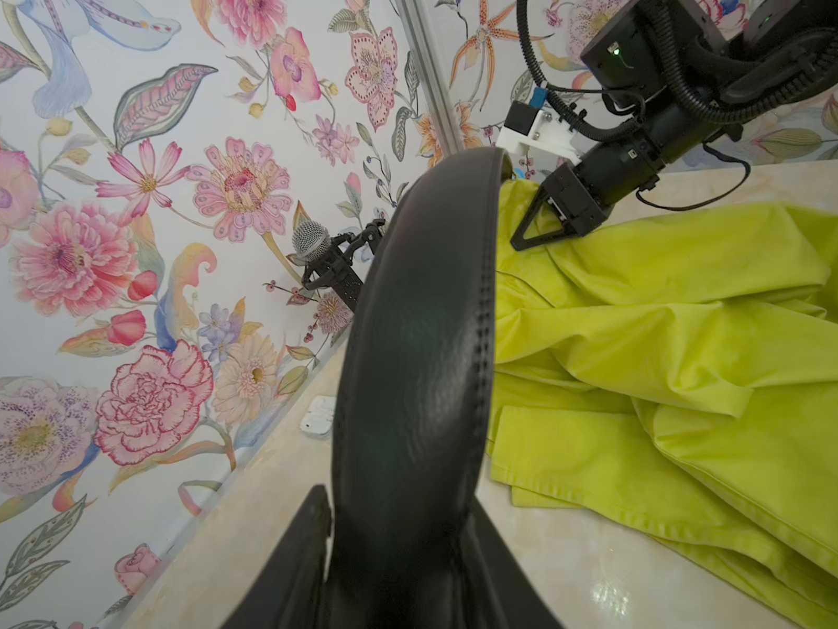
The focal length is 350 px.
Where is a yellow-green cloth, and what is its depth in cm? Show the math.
Location: (683, 326)
Edge pixels: (691, 560), (710, 210)
Apparent span = sqrt((710 - 691)^2 + (560 - 210)^2) = 351 px
Physical span ≈ 28.2 cm
Depth = focal length * physical span / apparent span = 350 * 28.2 / 351 = 28.1 cm
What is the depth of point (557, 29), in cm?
59.9
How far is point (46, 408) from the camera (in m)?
0.393
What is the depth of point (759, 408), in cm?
27.0
